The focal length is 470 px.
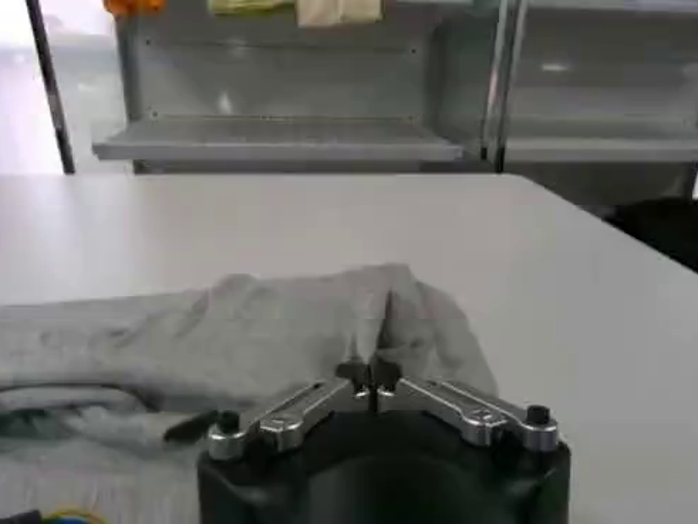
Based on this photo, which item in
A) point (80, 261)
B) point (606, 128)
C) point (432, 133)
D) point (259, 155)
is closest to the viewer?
point (80, 261)

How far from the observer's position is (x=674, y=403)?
0.776 feet

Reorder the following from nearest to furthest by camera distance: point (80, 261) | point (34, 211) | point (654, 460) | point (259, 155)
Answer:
point (654, 460), point (80, 261), point (34, 211), point (259, 155)

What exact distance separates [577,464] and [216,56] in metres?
1.472

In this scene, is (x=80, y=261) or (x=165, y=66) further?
(x=165, y=66)

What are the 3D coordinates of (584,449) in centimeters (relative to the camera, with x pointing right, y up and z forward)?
(10.6, -8.4, 20.7)

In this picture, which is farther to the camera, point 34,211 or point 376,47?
point 376,47

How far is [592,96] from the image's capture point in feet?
5.072

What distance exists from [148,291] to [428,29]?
134.7 centimetres

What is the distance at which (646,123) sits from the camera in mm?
1601

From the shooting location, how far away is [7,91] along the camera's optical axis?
160.9cm

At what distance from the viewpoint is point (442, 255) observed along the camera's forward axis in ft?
1.346

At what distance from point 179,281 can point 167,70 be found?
127.4cm

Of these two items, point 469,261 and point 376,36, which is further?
point 376,36

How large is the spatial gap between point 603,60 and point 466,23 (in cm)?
58.6

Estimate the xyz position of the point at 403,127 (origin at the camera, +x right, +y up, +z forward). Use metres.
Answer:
(0.162, 0.401, 1.415)

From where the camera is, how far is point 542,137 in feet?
4.587

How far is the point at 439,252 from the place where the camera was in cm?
41.4

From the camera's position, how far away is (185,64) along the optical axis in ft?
4.612

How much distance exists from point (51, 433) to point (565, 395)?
0.242 metres

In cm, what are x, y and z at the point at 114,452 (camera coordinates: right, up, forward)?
(-9.6, -7.7, 19.1)

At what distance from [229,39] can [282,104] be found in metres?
0.232

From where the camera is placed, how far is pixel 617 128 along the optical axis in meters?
1.544
